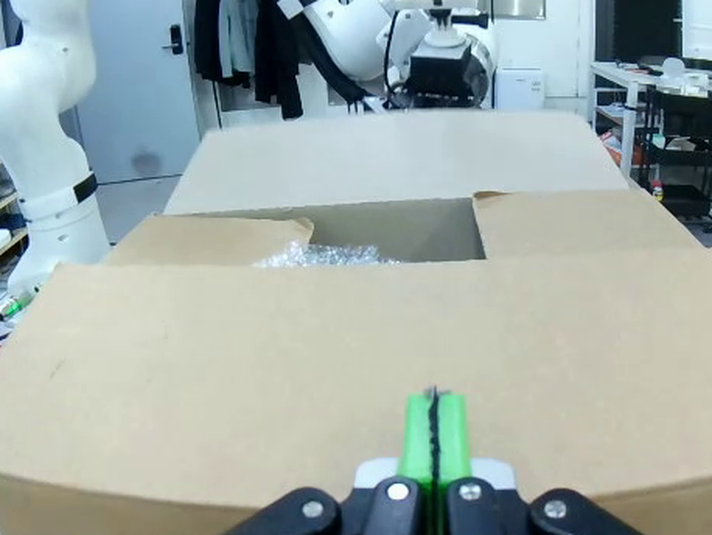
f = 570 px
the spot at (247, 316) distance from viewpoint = 0.204 m
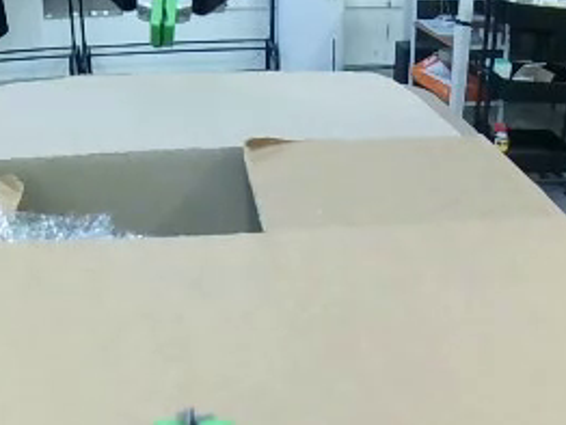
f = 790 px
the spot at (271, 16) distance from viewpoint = 3.847 m
